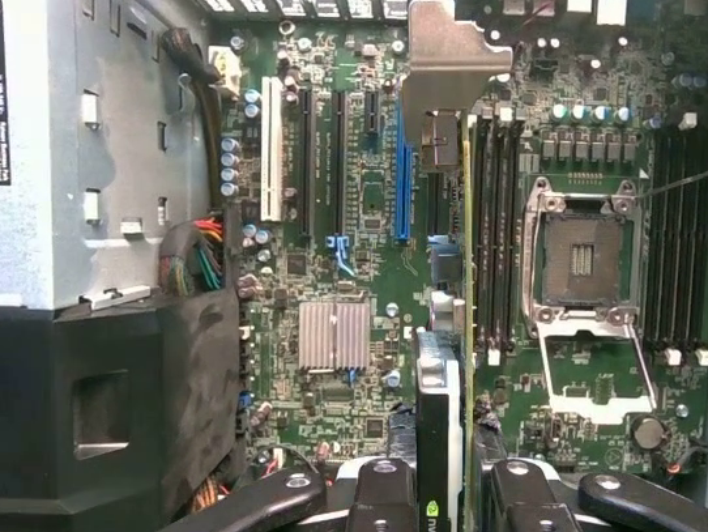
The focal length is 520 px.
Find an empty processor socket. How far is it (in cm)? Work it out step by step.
Location: (581, 258)
Edge pixels: (580, 304), (583, 214)
Apparent size = √((583 − 580)² + (304 − 214)²) = 90 px
Actual size ≈ 5.8 cm
Depth = focal length × actual size / apparent size = 520 × 5.8 / 90 = 33.5 cm
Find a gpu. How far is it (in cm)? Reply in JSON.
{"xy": [444, 396], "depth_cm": 12.7}
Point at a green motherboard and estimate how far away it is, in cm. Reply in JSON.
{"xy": [354, 212], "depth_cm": 32.7}
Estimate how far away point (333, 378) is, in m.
0.334
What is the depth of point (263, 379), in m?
0.334
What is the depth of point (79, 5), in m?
0.195
